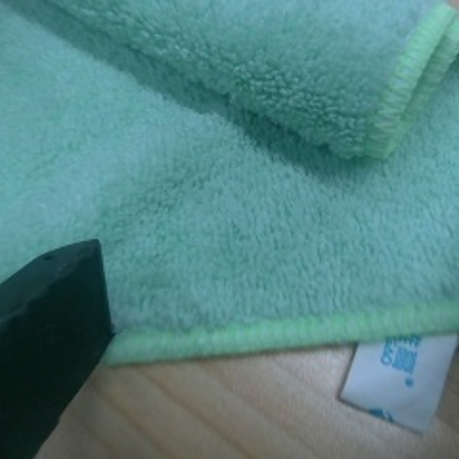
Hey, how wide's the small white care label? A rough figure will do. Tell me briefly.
Looks like 23 mm.
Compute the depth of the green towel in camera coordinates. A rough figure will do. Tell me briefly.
109 mm, roughly.
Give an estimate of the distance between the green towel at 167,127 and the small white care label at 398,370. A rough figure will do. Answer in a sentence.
I'd say 84 mm.
